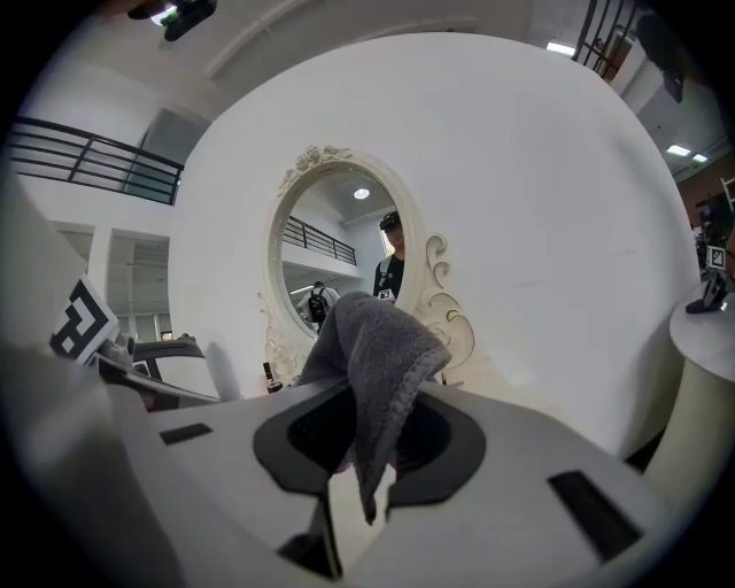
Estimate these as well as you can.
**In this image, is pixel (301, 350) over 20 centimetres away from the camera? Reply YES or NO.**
YES

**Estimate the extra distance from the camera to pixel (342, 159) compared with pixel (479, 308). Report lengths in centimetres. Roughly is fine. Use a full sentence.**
The depth gap between pixel (479, 308) and the farther pixel (342, 159) is 10 centimetres.

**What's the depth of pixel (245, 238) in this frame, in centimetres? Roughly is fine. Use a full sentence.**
The distance from the camera to pixel (245, 238) is 61 centimetres.

